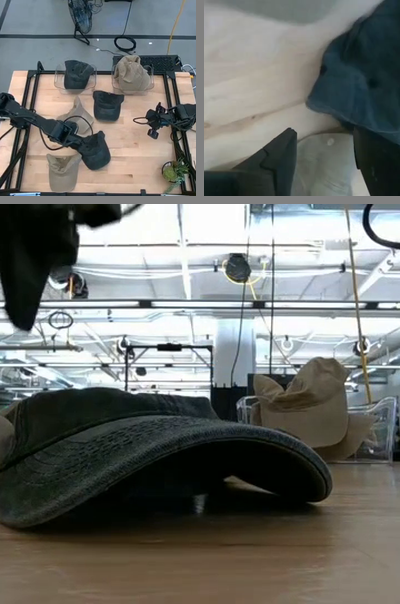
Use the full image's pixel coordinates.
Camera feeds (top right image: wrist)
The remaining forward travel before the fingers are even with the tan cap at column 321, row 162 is 9.4 centimetres.
